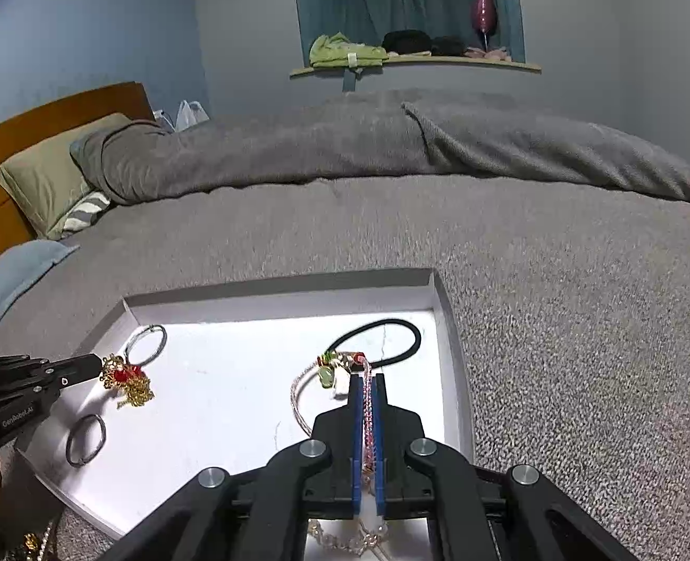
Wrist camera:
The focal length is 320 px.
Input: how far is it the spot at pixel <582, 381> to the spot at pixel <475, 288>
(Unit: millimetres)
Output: Just about 114 millimetres.
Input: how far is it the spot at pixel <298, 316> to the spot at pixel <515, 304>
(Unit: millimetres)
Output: Just about 161 millimetres.
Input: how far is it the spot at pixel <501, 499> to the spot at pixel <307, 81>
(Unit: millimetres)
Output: Just about 2243 millimetres.
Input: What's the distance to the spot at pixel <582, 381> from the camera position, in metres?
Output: That's 0.143 metres.
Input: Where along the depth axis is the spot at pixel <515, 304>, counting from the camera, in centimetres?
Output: Roughly 21.3 centimetres.
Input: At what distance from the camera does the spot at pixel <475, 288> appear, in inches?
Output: 9.4 inches.
